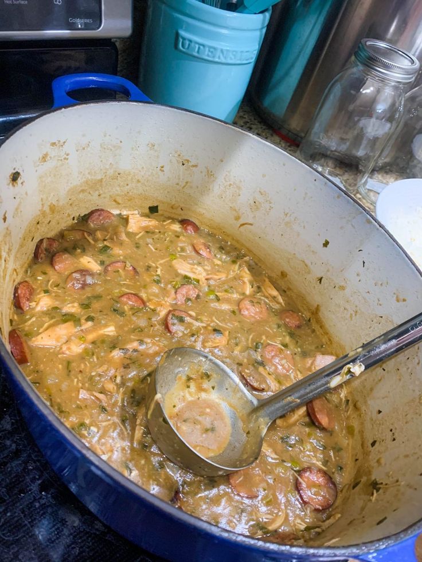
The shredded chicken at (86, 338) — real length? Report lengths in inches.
2.0 in
